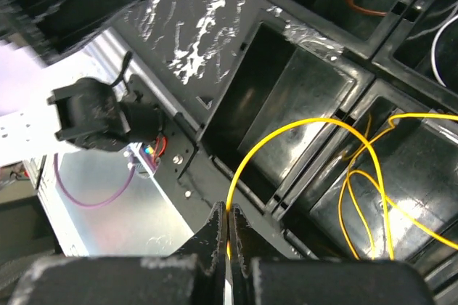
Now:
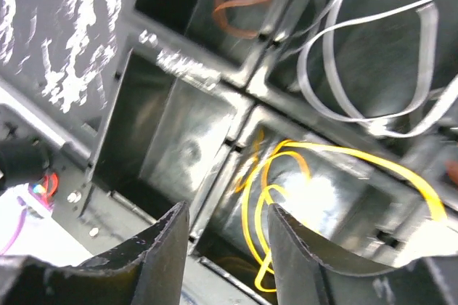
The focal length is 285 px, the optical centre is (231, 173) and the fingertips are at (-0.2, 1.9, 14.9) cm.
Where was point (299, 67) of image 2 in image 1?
[433, 44]
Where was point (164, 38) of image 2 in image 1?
[293, 13]
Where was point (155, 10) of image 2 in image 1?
out of view
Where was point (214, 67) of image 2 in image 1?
[338, 41]
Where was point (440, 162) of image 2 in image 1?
out of view
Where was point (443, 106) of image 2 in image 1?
out of view
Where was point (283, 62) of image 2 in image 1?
[413, 40]
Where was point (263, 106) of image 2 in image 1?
[384, 81]
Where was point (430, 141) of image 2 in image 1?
out of view
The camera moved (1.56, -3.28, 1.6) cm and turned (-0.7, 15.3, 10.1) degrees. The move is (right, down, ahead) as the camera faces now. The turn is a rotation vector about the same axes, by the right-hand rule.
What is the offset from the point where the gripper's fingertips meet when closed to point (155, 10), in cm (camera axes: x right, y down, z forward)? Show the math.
In image 1: out of view, so can't triangulate
Depth by eye ≈ 23.4 cm
Right of the camera = (x - centre x) * depth / focal length = (155 - 231) * 23.4 / 285 = -6.2 cm
Down from the camera = (y - centre y) * depth / focal length = (10 - 173) * 23.4 / 285 = -13.4 cm
From the fingertips = (right, down, depth) - fingertips = (-6.2, -13.4, 23.4) - (-0.2, 1.9, 14.9) = (-6.0, -15.3, 8.5) cm
Is that point where the fingertips would close? no
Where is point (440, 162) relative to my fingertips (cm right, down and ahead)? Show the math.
In image 1: out of view, so can't triangulate
Depth by eye ≈ 16.3 cm
Right of the camera = (x - centre x) * depth / focal length = (440 - 231) * 16.3 / 285 = 12.0 cm
Down from the camera = (y - centre y) * depth / focal length = (162 - 173) * 16.3 / 285 = -0.6 cm
From the fingertips = (right, down, depth) - fingertips = (12.0, -0.6, 16.3) - (-0.2, 1.9, 14.9) = (12.2, -2.5, 1.4) cm
Is that point where the fingertips would close? no
